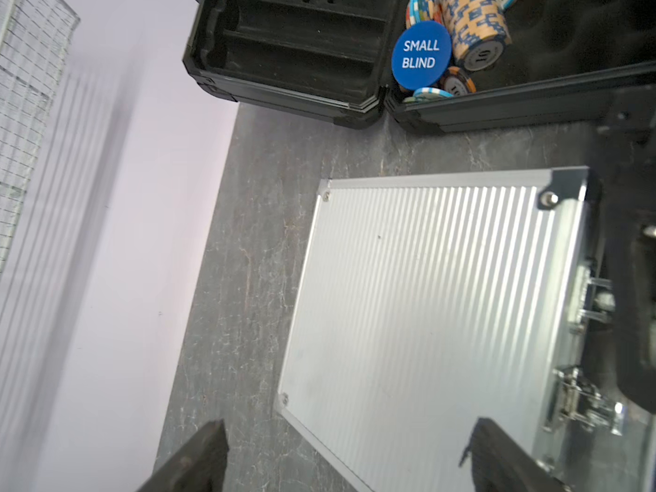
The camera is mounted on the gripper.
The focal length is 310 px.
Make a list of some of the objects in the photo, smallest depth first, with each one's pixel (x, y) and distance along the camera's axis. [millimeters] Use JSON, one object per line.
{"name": "poker chip", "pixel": [456, 81], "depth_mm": 252}
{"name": "poker chip", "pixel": [427, 93], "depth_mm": 255}
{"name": "poker chip", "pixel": [421, 55], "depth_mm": 257}

